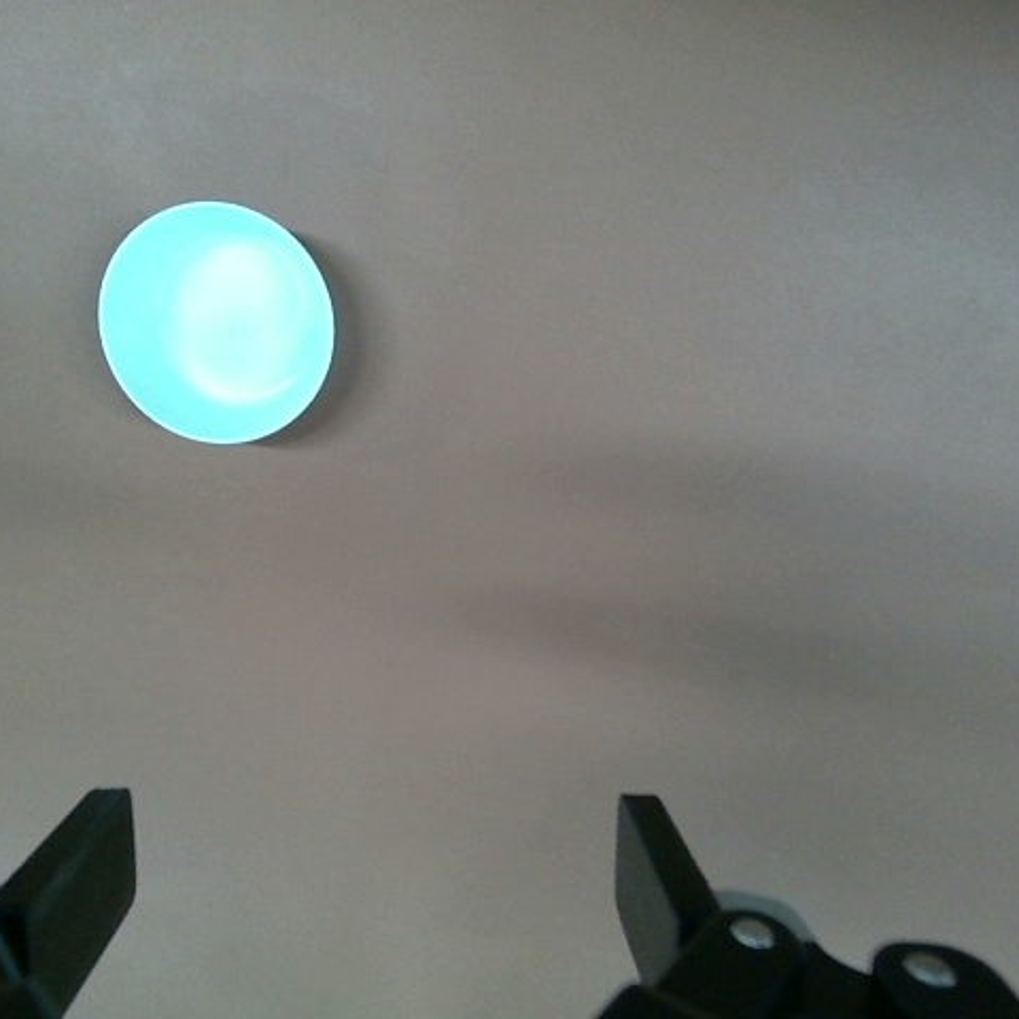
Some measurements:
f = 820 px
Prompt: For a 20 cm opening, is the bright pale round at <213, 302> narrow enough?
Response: yes

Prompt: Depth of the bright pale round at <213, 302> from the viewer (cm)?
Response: Roughly 44.5 cm.

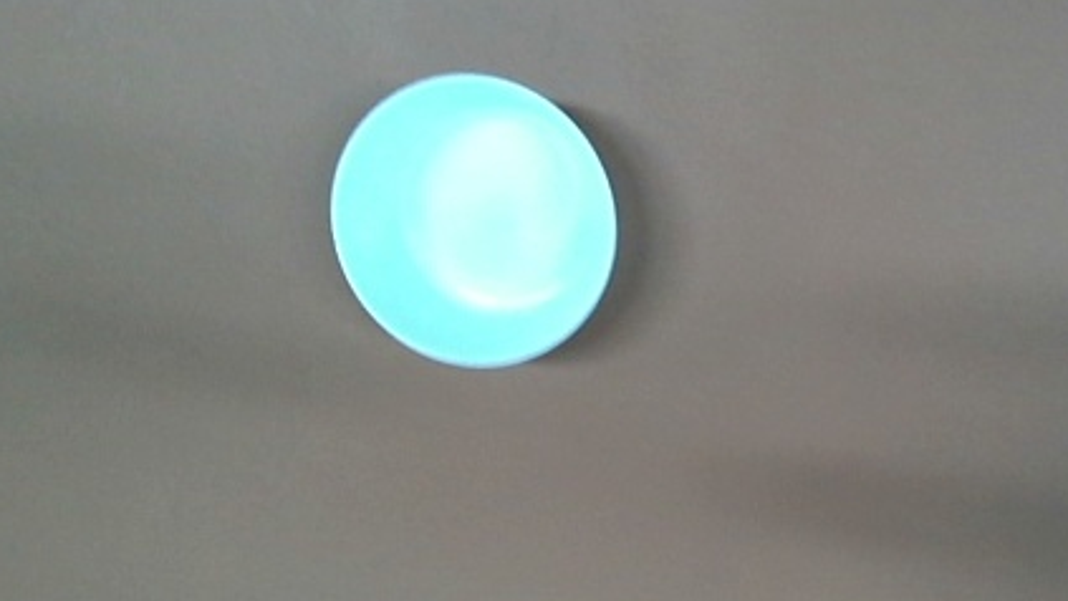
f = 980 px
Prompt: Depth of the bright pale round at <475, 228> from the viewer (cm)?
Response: Roughly 44.0 cm.

